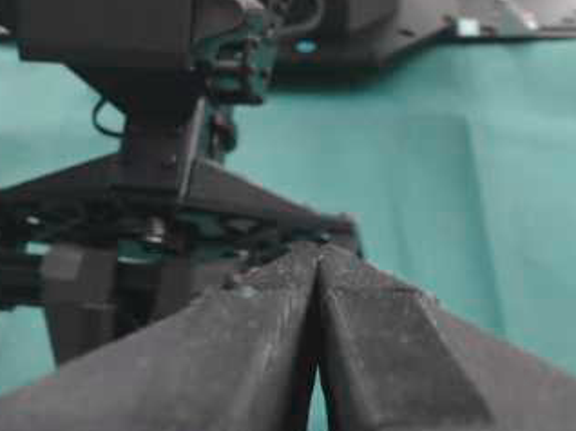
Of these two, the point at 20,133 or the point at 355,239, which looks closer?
the point at 355,239

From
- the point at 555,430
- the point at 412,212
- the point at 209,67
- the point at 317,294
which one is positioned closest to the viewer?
the point at 555,430

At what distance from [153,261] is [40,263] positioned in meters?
0.035

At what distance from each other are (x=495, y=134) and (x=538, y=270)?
10.9 centimetres

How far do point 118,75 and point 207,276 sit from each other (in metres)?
0.064

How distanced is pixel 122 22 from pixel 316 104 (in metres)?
0.337

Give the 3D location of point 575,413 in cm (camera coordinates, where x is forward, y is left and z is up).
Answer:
(6.6, -1.7, -1.1)

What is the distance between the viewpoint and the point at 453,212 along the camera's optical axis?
1.853 feet

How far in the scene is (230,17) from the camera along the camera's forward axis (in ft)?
1.072

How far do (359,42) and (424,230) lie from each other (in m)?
0.152

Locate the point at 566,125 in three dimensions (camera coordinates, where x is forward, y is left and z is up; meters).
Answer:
(0.624, -0.151, 0.049)

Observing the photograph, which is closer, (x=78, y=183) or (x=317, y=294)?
(x=317, y=294)

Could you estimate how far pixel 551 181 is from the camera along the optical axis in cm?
58.3

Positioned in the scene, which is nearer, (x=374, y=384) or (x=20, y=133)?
(x=374, y=384)

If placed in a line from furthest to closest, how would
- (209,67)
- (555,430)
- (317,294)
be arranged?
(209,67) → (317,294) → (555,430)

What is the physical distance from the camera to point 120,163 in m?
0.350

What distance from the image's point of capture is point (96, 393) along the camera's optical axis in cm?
6.8

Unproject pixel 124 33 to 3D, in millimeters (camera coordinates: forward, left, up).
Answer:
(312, 44, 49)

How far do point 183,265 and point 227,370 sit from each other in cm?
27.0

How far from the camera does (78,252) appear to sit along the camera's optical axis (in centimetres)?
34.0

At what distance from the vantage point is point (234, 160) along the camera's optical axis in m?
0.602

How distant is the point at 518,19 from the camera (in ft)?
2.367

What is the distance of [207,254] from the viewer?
1.188ft
